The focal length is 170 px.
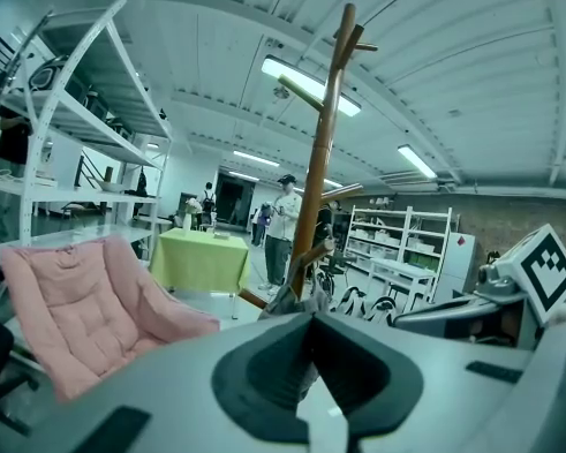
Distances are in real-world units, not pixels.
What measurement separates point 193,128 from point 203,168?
1186 mm

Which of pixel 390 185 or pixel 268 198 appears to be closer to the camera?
pixel 390 185

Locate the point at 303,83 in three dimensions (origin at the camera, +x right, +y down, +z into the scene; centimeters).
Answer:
(16.4, -144.4, 146.3)

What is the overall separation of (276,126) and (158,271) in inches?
115.14

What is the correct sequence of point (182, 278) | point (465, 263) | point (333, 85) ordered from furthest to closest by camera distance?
point (465, 263) → point (182, 278) → point (333, 85)

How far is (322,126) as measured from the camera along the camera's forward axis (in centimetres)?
27.1

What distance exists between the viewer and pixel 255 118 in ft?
9.369

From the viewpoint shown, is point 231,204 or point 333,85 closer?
point 333,85

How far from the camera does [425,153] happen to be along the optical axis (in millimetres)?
2395

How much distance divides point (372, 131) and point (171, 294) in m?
3.710

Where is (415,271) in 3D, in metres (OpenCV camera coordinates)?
(1.730, 0.603, 1.858)

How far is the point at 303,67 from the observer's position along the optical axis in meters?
1.580

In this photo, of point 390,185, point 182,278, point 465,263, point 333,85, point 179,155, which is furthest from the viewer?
point 179,155

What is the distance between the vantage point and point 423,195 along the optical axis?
341.5 centimetres

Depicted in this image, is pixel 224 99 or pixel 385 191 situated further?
pixel 385 191

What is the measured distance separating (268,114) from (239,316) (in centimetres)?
309.8

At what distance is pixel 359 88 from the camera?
1.661 m

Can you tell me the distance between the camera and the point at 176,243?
54.02 inches

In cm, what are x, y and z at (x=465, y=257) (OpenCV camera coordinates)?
(321.8, 56.4, 209.2)

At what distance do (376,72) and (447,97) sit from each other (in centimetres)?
90.2

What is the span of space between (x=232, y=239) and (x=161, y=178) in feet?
4.180

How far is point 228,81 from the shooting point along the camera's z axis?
6.773 feet

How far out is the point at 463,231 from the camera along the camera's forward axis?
2489 mm
